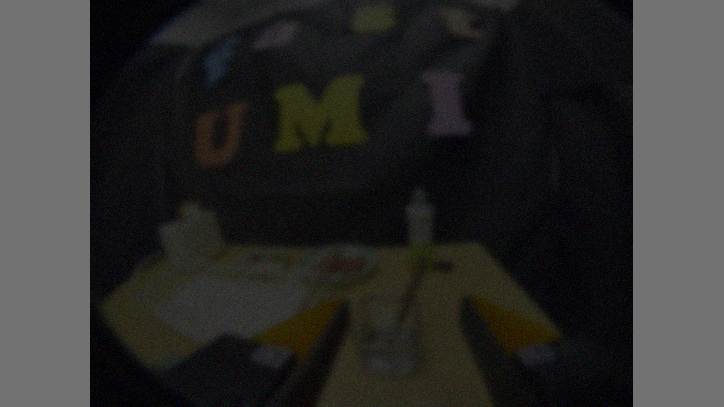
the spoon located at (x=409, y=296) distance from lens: 9.2 inches
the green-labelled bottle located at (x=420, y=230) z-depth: 17.7 inches
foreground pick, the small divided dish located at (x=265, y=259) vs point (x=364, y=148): the small divided dish located at (x=265, y=259)
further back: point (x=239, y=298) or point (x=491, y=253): point (x=491, y=253)
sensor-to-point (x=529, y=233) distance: 26.5 inches
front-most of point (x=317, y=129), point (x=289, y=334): point (x=289, y=334)
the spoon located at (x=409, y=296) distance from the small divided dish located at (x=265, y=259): 20.2 inches
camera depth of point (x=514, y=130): 25.4 inches
